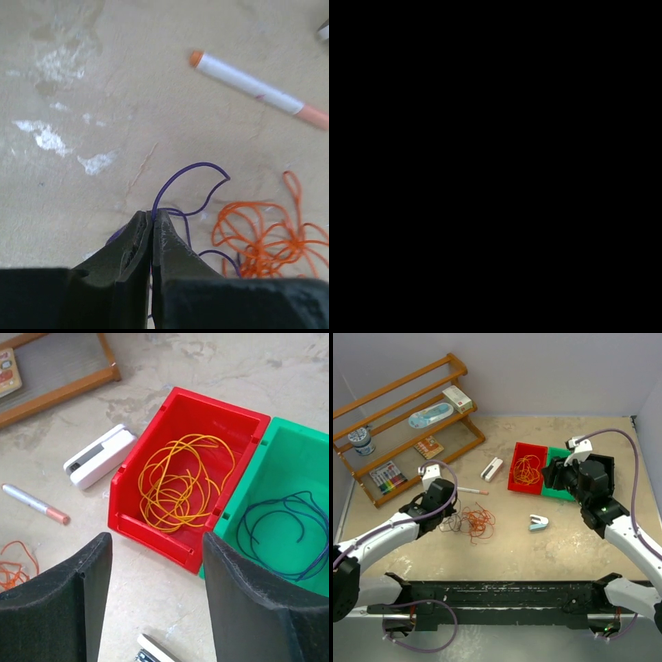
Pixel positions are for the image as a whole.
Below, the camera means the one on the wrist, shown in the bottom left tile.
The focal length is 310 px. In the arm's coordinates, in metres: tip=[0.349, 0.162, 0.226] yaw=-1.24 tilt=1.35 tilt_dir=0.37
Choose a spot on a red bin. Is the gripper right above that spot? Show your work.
Red bin: at (158, 530)
Going straight down, the gripper lands at: (197, 602)
Offset right in the picture ≈ -0.034 m
Offset up in the picture ≈ 0.071 m
Picture right, in the arm's axes = (cos(yaw), sin(yaw)) = (cos(-1.24), sin(-1.24)) = (0.325, -0.946)
Picture up, in the arm's axes = (-sin(yaw), cos(yaw)) = (0.946, 0.325)
Move = offset right × picture right + offset up × picture up = -0.034 × (0.325, -0.946) + 0.071 × (0.946, 0.325) = (0.056, 0.055) m
New position = tip + move = (0.349, 0.162) + (0.056, 0.055) = (0.405, 0.217) m
Distance to move = √(0.056² + 0.055²) = 0.078 m
Lined up (within 0.02 m)? 0.078 ≥ 0.02, so no
